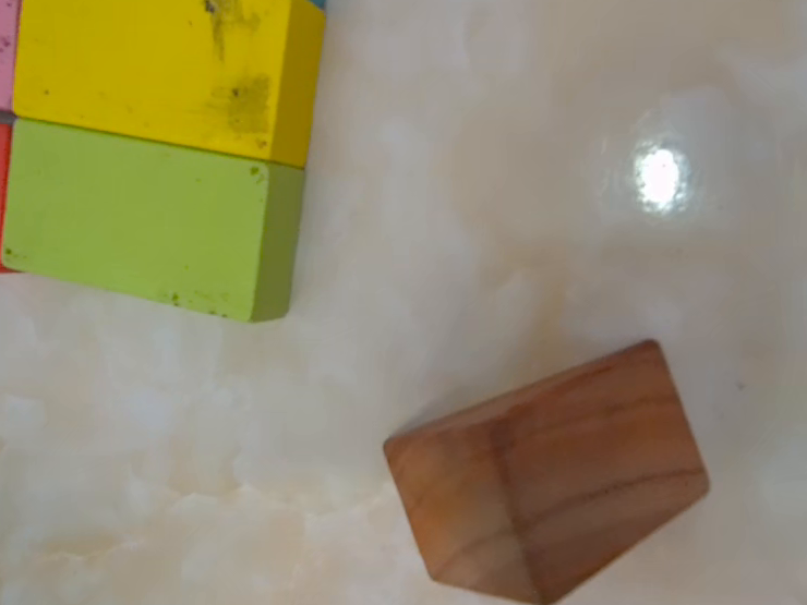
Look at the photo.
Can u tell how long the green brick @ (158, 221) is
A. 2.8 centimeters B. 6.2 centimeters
B

